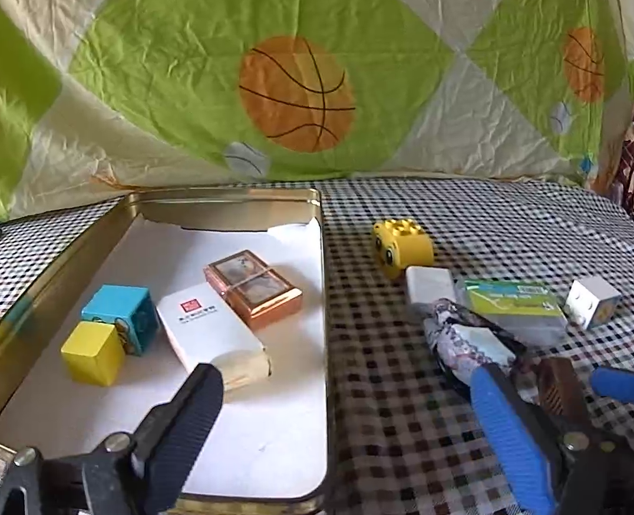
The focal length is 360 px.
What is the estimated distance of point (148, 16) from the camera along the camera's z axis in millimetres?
333

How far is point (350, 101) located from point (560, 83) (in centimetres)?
41.0

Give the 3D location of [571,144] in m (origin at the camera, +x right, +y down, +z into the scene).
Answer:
(0.488, -0.228, 0.547)

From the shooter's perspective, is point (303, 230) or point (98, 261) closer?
point (98, 261)

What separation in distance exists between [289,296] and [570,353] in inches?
8.21

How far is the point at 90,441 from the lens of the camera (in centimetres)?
14.1

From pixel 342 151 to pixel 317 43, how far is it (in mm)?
155

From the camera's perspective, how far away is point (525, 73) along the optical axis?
1.545 feet

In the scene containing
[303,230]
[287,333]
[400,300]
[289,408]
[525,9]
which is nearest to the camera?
[289,408]

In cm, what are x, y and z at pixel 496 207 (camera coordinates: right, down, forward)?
(25.1, -7.3, 45.9)

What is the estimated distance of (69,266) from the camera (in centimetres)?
23.2

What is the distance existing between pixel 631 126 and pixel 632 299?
638 mm

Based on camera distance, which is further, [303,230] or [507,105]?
[507,105]

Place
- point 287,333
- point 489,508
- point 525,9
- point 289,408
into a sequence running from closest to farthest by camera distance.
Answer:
1. point 489,508
2. point 289,408
3. point 287,333
4. point 525,9

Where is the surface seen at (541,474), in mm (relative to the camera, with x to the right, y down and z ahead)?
(48, 47, 56)

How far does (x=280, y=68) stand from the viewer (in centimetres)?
40.9

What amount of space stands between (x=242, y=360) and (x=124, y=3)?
0.440 m

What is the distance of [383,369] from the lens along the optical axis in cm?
20.7

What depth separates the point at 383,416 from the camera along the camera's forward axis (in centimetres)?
17.6

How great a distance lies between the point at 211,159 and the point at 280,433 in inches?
15.75

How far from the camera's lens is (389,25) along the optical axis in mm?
405

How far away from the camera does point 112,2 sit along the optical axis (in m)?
0.307

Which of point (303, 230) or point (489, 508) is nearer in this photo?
point (489, 508)
